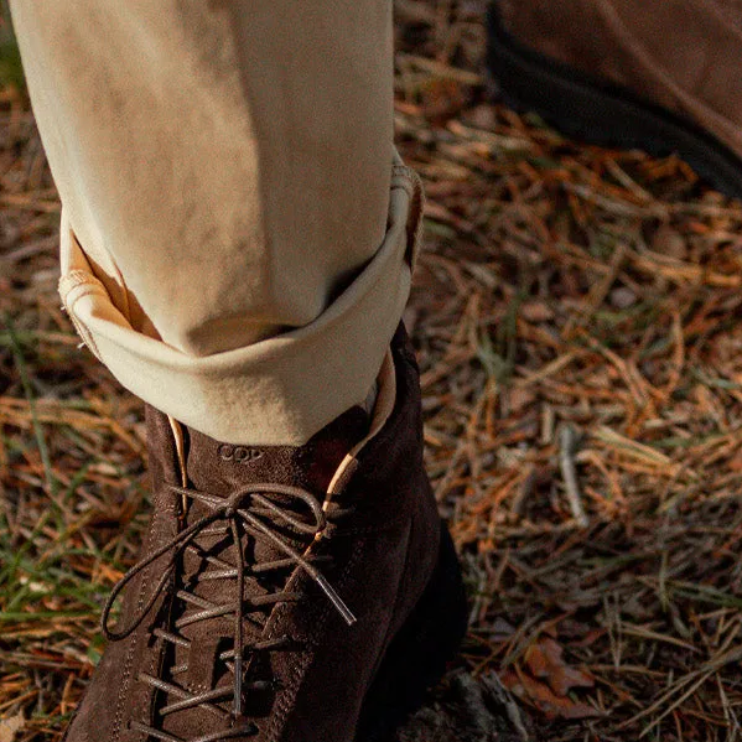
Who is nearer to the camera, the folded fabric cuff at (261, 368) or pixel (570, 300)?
folded fabric cuff at (261, 368)
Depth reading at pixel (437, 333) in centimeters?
116.6
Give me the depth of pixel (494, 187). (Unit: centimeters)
123.2
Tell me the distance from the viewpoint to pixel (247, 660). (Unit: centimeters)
92.4
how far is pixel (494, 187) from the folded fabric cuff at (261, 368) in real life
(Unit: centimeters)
38.6
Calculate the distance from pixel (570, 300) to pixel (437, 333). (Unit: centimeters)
6.4
